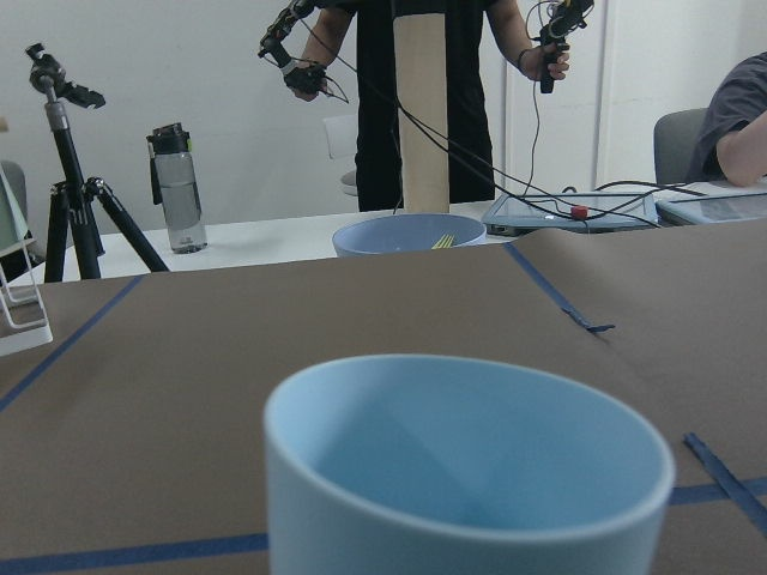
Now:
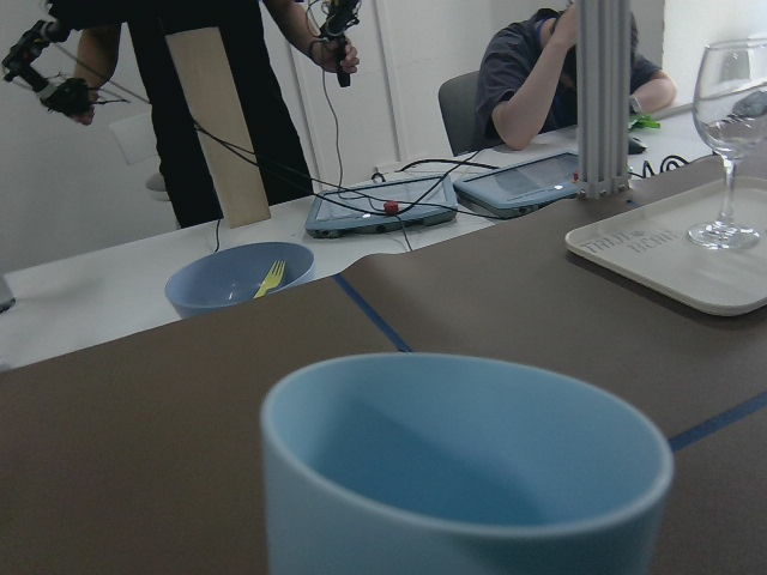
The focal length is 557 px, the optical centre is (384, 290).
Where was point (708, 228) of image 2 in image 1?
out of view
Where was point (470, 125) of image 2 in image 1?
[686, 159]
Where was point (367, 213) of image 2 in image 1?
[550, 214]
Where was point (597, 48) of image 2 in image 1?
out of view
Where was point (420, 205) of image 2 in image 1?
[612, 214]
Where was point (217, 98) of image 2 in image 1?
[422, 85]
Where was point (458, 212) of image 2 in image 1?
[656, 226]
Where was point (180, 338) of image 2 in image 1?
[335, 267]
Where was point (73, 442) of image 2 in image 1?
[215, 324]
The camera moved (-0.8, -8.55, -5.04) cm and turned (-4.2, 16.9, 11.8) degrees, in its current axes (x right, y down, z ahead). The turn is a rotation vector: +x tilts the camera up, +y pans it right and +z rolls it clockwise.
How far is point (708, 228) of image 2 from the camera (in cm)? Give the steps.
Match in image 1: out of view, so can't triangulate
Depth: about 61.6 cm
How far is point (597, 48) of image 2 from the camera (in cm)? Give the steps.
Match in image 1: out of view, so can't triangulate
Depth: about 67.2 cm
